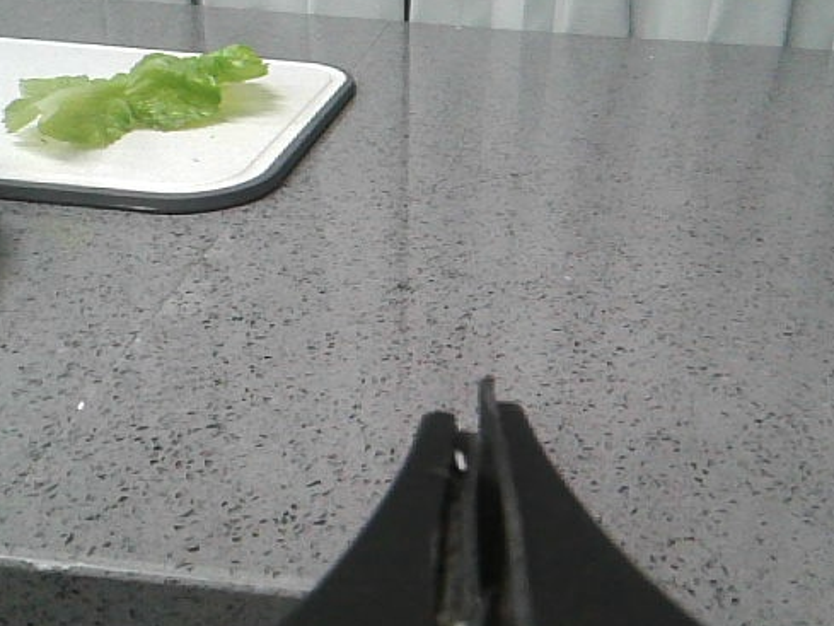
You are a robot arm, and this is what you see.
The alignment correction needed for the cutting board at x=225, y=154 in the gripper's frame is 12.2 cm to the left and 3.5 cm down.
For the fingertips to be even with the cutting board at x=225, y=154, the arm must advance 31.3 cm.
